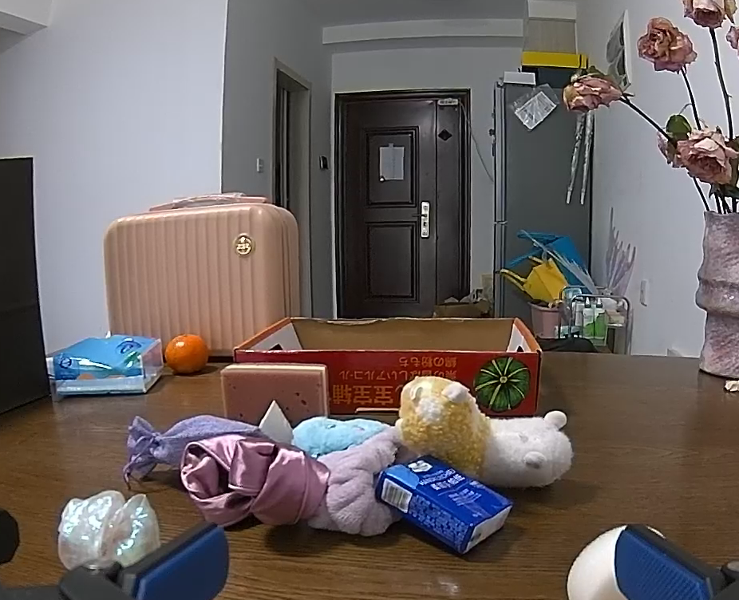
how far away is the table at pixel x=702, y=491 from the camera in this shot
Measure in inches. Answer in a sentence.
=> The table at pixel x=702, y=491 sits 15.6 inches from the camera.
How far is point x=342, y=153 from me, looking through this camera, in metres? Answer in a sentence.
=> The depth of point x=342, y=153 is 5.147 metres.
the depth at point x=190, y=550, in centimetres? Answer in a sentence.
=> In this image, the depth of point x=190, y=550 is roughly 11.0 centimetres.
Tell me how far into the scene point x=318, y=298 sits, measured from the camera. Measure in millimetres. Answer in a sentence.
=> Relative to the camera, point x=318, y=298 sits at a depth of 4752 millimetres.
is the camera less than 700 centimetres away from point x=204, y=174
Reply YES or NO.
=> YES
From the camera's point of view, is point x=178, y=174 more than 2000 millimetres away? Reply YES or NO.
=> YES
